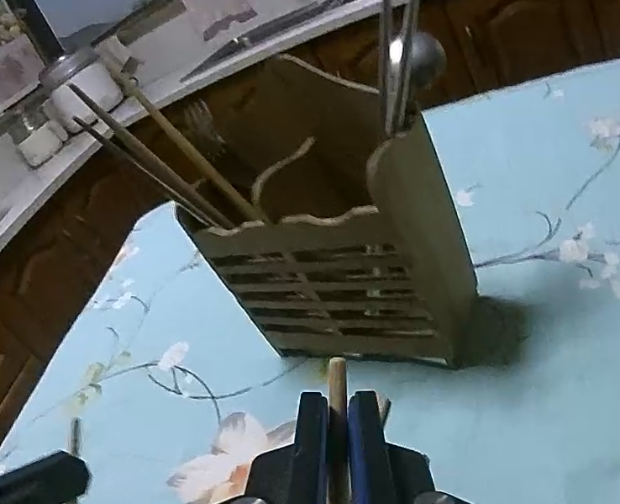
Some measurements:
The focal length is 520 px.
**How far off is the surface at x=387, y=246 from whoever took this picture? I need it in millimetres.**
Approximately 254 millimetres.

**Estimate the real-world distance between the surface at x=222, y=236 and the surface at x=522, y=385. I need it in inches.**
7.6 inches

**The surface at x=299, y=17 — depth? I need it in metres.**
Depth: 1.525 metres.

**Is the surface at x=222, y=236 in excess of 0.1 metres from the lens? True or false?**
true

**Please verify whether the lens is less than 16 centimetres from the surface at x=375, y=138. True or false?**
false

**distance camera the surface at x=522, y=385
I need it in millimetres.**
That's 257 millimetres.

